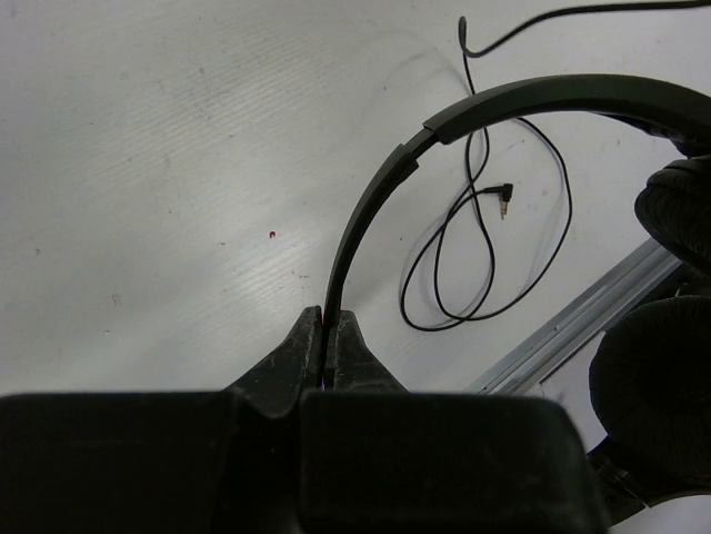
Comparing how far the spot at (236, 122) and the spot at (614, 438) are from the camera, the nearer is the spot at (614, 438).
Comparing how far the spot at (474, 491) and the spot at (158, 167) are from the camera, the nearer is the spot at (474, 491).
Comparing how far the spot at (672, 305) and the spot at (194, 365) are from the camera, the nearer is the spot at (672, 305).
